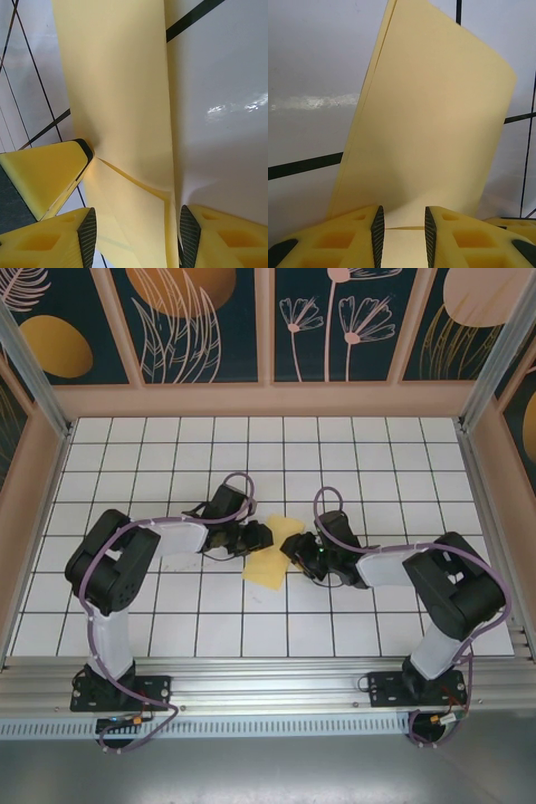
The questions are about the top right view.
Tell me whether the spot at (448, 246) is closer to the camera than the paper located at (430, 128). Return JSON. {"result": true}
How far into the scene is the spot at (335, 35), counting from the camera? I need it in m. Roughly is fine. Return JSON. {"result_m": 0.07}
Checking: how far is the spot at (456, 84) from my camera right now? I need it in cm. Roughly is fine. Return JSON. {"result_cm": 11}
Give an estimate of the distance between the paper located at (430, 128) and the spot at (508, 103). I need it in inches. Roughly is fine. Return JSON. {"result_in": 3}
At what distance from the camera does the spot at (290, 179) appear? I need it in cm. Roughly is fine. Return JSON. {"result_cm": 7}
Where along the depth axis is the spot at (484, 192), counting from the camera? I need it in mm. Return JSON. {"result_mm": 150}
